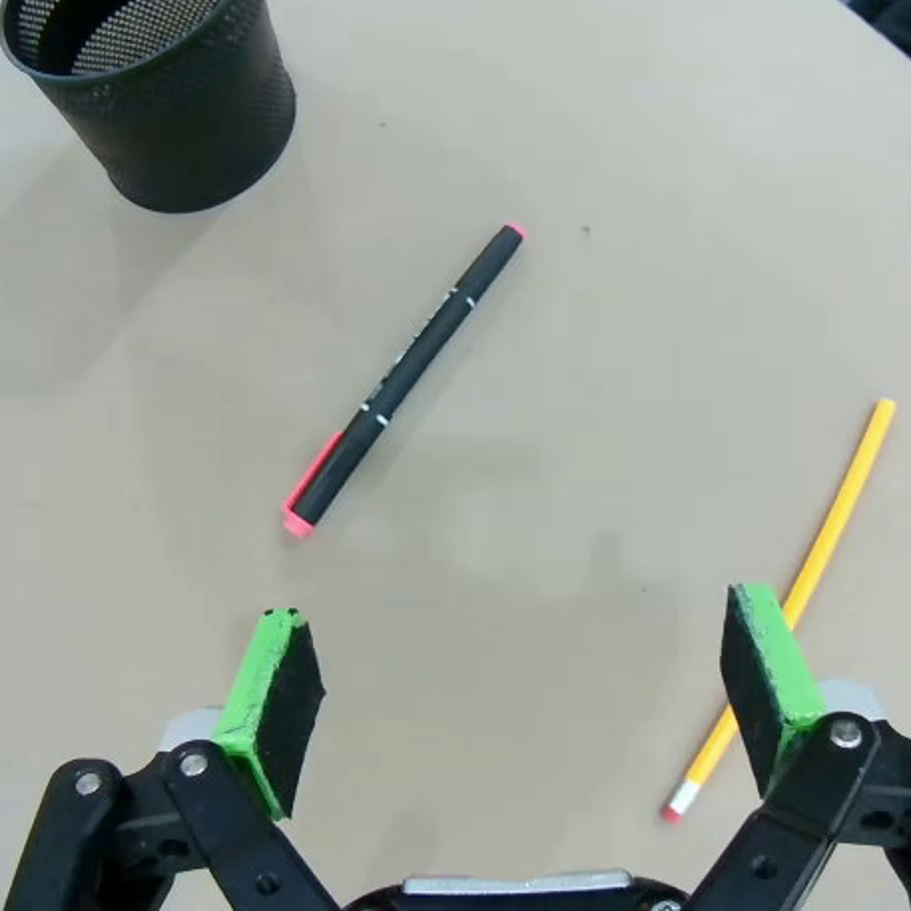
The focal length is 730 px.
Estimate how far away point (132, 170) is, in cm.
21.0
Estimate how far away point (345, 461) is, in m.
0.236
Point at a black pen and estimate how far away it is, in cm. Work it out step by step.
Position in the image: (343, 451)
Opposite edges: (288, 530), (508, 226)
Size in pixels = √((508 - 288)² + (530 - 226)²) = 375 px
Physical size ≈ 13.0 cm
Depth = focal length × physical size / size in pixels = 730 × 13.0 / 375 = 25.3 cm
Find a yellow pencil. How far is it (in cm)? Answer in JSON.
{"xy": [832, 537], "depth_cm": 25.8}
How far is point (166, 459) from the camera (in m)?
0.234
